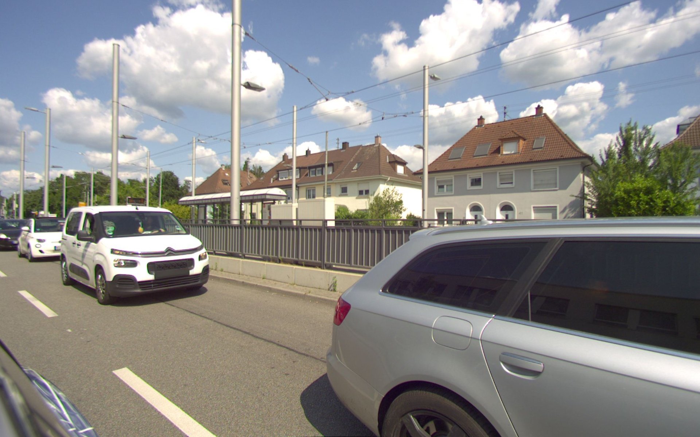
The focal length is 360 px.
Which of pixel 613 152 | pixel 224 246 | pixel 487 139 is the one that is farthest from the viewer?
pixel 487 139

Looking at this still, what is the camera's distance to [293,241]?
7.73 metres

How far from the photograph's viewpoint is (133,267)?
614 cm

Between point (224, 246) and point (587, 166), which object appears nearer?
point (224, 246)

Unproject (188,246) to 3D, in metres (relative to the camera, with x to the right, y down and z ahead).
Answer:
(-2.97, 0.54, 6.92)

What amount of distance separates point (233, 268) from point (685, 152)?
77.1 ft

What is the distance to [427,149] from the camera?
57.8ft

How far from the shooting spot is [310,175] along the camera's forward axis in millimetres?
46777

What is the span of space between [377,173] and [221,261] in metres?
30.4

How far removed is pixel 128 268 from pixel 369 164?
1440 inches

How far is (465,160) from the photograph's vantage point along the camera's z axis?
33086mm

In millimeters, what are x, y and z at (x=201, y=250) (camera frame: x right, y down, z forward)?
(-2824, 641, 7153)

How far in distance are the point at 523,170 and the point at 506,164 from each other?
1.31 m

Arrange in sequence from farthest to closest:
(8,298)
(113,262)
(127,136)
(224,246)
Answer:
(127,136) → (224,246) → (8,298) → (113,262)

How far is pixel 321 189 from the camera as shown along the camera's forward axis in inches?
1731

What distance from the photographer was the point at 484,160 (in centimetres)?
3145

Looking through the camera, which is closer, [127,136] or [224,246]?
[224,246]

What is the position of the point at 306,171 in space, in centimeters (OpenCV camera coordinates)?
(-507, -595, 4844)

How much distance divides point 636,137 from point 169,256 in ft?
90.8

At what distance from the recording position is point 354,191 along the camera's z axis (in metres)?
40.5

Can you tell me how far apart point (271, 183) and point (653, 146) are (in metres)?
41.5

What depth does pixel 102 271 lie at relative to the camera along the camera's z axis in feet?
20.3

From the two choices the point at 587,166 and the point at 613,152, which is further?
the point at 587,166
